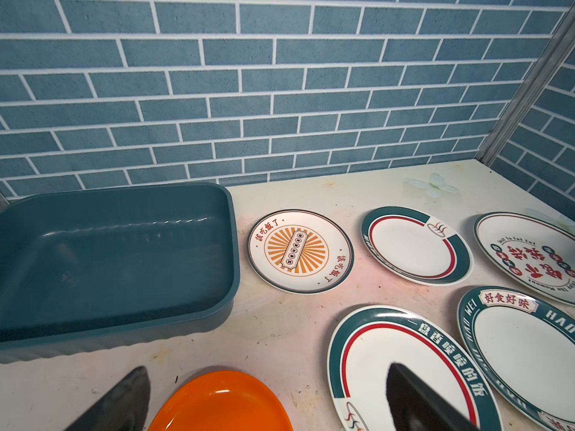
For this image, is the camera closer to the empty teal plastic bin at (x=98, y=262) or not, when compared with the orange plate at (x=221, y=402)?
[A] No [B] Yes
Answer: A
How far does the spot at (x=504, y=77) lie from the point of view of this shot?
[A] 64.8 centimeters [B] 132.9 centimeters [C] 31.6 centimeters [D] 272.6 centimeters
Answer: A
Which one is more in the foreground, the spot at (x=8, y=237) or the spot at (x=16, y=198)?
[A] the spot at (x=8, y=237) [B] the spot at (x=16, y=198)
Answer: A
Report the depth value at the spot at (x=50, y=342).
[A] 22.0 centimeters [B] 38.8 centimeters [C] 12.5 centimeters
Answer: A
Is the spot at (x=533, y=405) further away from the camera than the spot at (x=488, y=14)?
[A] Yes [B] No
Answer: B
